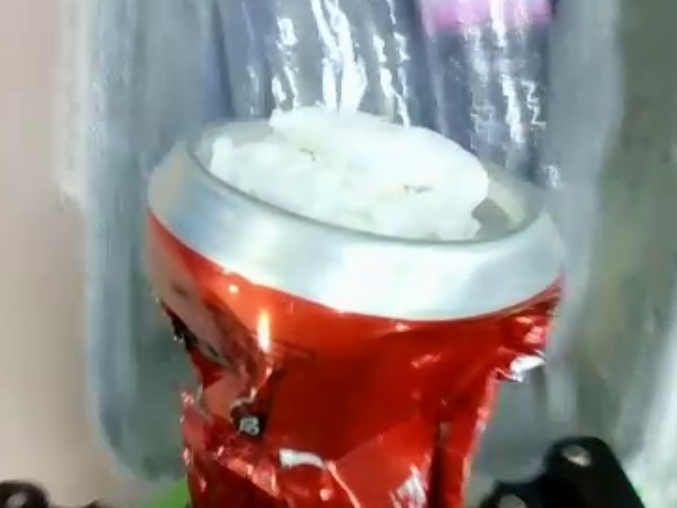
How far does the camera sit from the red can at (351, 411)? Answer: 3.6 inches
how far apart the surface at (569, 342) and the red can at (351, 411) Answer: 10.0 inches
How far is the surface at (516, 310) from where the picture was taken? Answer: 3.7 inches
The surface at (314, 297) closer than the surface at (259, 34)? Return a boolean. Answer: true
